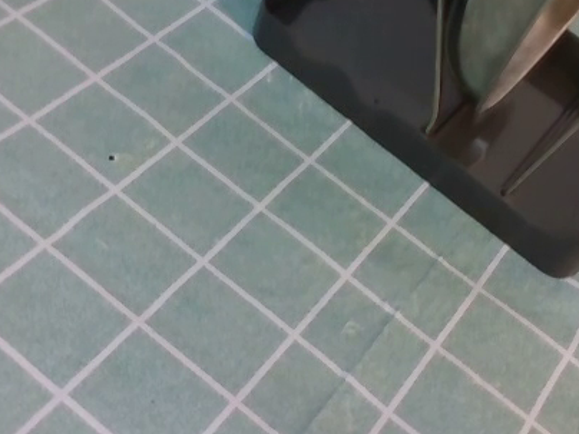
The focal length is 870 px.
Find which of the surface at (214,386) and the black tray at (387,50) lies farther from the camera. The black tray at (387,50).
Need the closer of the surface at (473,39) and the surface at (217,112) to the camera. The surface at (473,39).
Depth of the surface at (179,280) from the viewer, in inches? 13.5 inches.
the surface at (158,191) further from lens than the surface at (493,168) No.
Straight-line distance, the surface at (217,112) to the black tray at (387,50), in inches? 4.3 inches.
